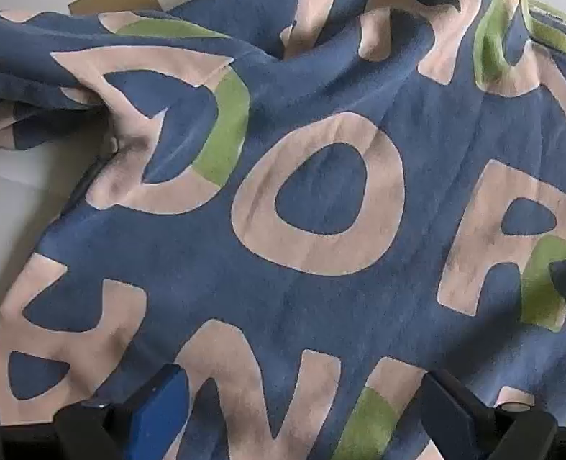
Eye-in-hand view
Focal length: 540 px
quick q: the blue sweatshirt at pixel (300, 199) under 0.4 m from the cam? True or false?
True.
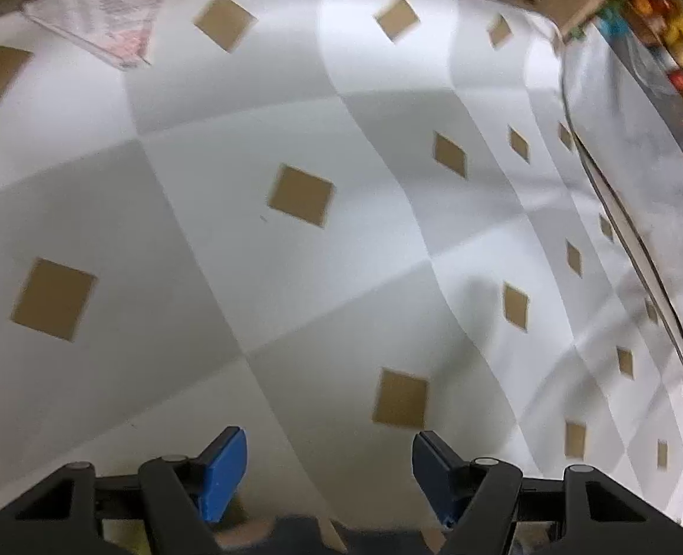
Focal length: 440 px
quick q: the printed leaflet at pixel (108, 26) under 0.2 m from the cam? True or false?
False.
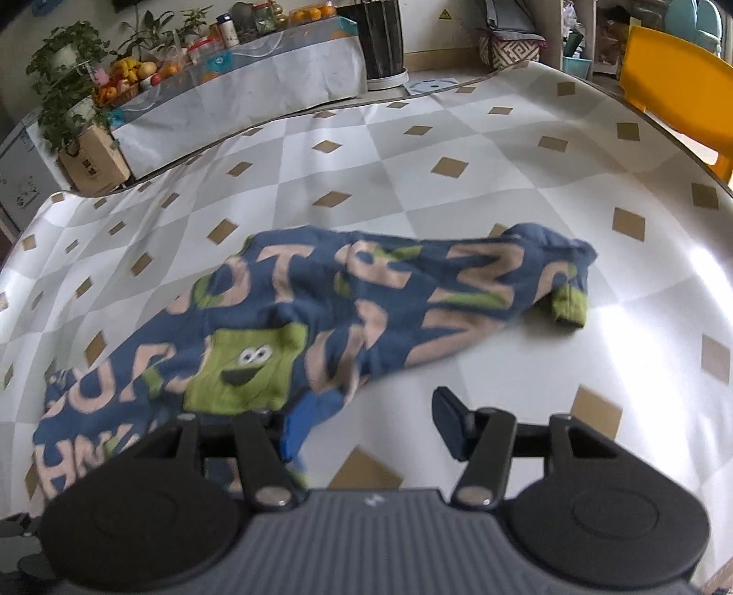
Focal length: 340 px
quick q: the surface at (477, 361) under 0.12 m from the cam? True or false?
False.
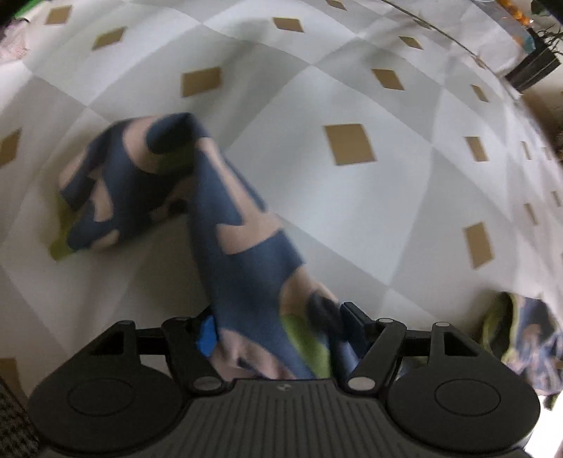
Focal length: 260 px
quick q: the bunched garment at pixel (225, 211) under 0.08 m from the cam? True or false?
False.
